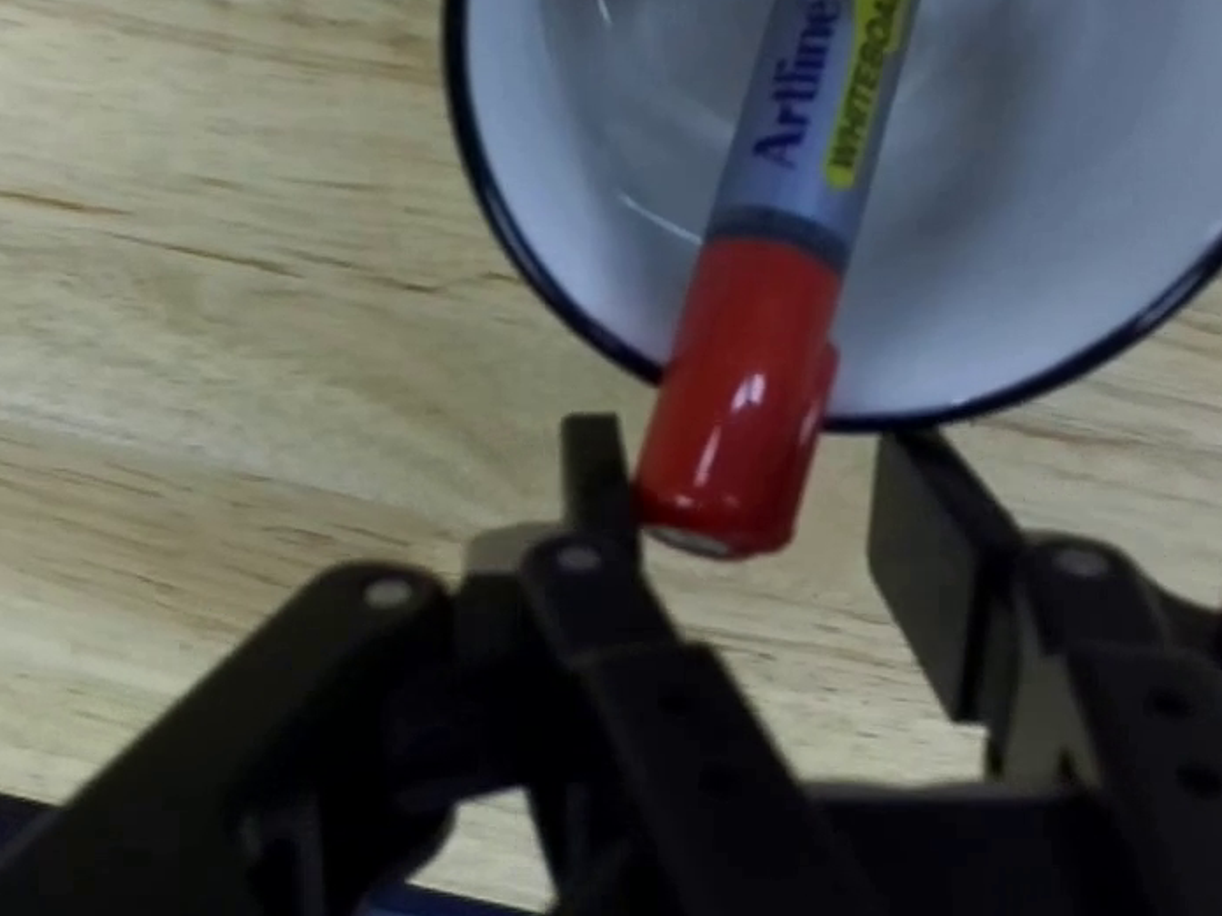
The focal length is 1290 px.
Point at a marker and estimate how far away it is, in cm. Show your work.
Position in the image: (853, 30)
Opposite edges: (742, 107), (880, 143)
Size in pixels = √((880 - 742)² + (143 - 107)²) = 143 px
Real size ≈ 1.7 cm
Depth = focal length · real size / size in pixels = 1290 · 1.7 / 143 = 15.3 cm
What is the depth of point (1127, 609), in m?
0.118
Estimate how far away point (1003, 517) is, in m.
0.137
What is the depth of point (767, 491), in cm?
14.5
